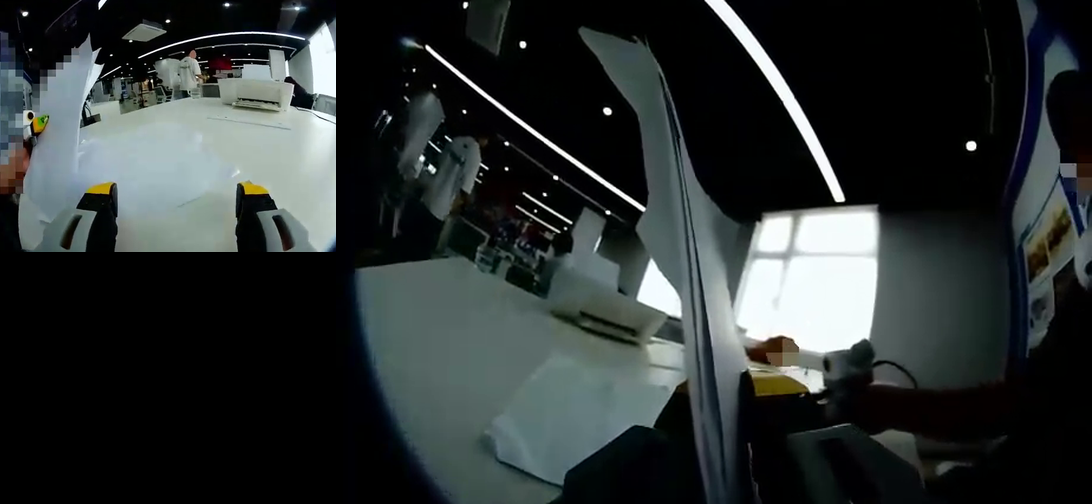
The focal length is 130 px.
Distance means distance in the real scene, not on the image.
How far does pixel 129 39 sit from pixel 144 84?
2061mm

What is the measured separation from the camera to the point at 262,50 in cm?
347.9

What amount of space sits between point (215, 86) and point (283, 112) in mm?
1841

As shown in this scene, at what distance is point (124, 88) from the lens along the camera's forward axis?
4.692m

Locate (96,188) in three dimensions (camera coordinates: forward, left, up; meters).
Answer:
(0.082, 0.060, -0.051)

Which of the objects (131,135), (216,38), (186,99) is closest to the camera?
(131,135)

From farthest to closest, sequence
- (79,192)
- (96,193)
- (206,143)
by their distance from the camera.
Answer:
(206,143)
(79,192)
(96,193)

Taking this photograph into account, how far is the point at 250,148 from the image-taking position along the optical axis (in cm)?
18.9

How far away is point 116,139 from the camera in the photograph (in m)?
0.308

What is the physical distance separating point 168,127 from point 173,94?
256.2 centimetres

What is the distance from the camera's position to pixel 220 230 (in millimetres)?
73

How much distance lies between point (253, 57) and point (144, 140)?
6.243 metres

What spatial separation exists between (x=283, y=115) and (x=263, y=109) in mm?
118

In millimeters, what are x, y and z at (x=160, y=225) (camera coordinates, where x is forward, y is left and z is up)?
(88, 9, -91)

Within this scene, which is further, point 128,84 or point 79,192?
point 128,84

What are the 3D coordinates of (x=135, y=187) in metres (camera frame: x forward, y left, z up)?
(0.143, 0.042, -0.078)

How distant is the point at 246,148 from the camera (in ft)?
0.634

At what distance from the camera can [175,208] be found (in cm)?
10.7

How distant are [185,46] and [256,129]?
516.0 centimetres

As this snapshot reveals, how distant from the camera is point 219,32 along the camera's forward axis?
2804 mm

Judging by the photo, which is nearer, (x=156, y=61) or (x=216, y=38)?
(x=216, y=38)

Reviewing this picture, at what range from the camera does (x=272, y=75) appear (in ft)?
10.650

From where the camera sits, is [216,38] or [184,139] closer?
[184,139]
